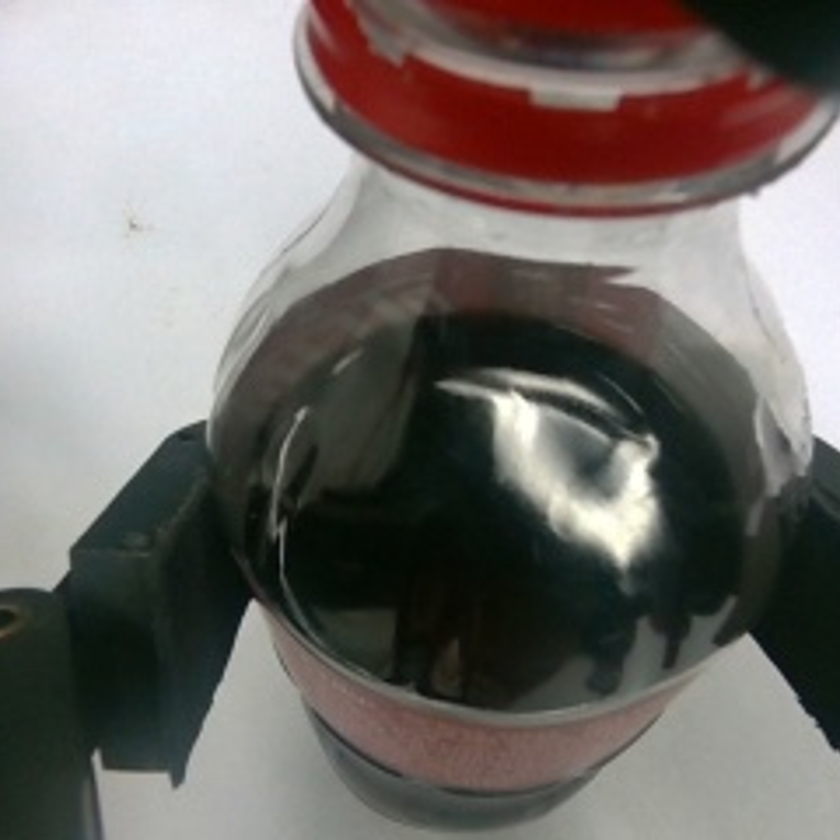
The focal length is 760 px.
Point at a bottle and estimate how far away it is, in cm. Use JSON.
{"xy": [512, 442], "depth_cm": 6.5}
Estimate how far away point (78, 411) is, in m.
0.240
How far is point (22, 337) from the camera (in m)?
0.257
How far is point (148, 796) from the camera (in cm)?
17.8
